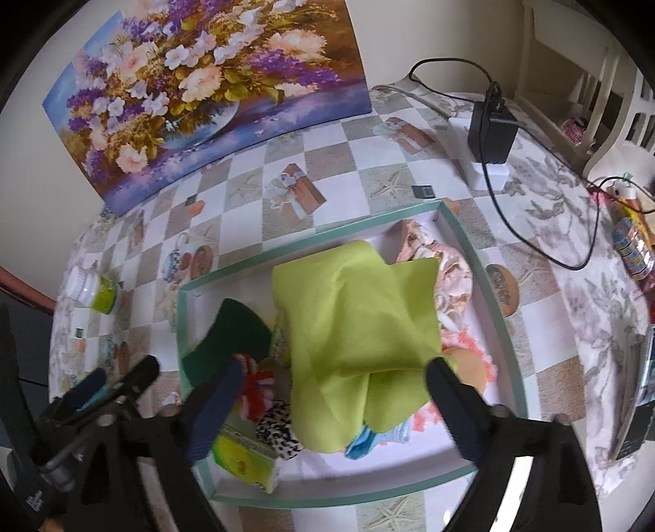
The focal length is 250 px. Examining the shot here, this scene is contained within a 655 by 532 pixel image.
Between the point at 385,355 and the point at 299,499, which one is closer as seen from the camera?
the point at 385,355

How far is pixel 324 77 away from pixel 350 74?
4.0 centimetres

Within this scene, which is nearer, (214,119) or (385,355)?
(385,355)

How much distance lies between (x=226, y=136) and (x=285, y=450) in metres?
0.44

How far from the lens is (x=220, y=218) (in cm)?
30.9

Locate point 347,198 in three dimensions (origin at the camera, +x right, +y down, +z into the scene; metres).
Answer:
(0.017, -0.101, 0.271)

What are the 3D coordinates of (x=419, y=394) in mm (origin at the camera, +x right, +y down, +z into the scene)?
(52, 63, 134)

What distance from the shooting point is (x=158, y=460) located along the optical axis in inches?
1.80

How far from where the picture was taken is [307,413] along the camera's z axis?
0.13 metres

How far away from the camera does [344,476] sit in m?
0.17

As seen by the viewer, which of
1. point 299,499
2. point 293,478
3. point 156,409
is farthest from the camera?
point 156,409

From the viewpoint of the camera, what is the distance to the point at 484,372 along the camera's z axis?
0.17 meters

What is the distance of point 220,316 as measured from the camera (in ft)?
0.72

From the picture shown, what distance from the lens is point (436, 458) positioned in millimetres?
164

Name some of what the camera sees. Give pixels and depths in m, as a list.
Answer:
- teal-rimmed box (463, 253): 0.207 m
- lime green cloth (356, 307): 0.156 m
- red fuzzy toy (255, 388): 0.177 m

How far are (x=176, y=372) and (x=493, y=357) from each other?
334 millimetres

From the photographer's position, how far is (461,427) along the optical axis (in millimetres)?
67

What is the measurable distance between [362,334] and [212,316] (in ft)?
0.61
